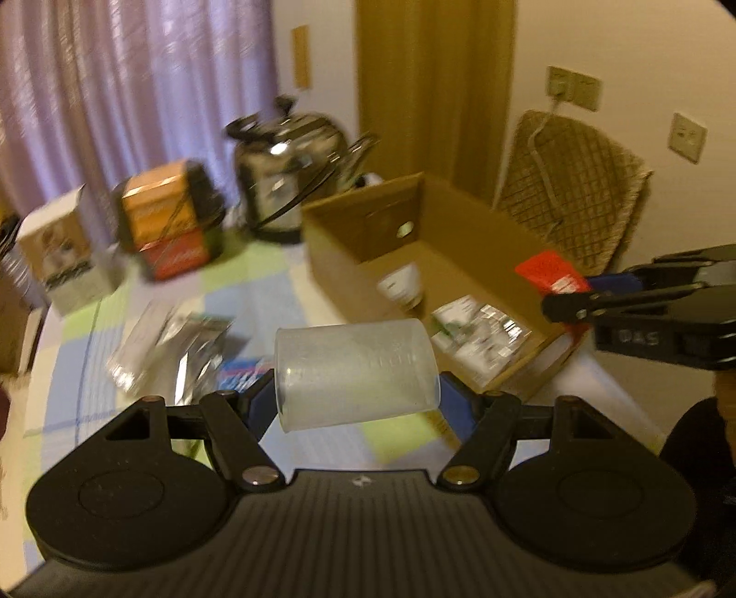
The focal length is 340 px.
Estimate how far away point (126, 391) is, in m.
0.33
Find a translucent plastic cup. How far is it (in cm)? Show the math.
Location: (351, 372)
Edges: (275, 380), (437, 368)
Size in the image = sqrt((437 - 275)^2 + (380 - 368)^2) = 162 px
Real size ≈ 6.9 cm
Distance = focal length * real size / size in the image = 340 * 6.9 / 162 = 14.5 cm
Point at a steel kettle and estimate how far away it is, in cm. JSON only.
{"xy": [290, 158], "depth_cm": 51.1}
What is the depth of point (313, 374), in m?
0.14
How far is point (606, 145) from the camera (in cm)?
58.2
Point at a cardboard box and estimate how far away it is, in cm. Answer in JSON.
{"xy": [361, 235], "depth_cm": 51.1}
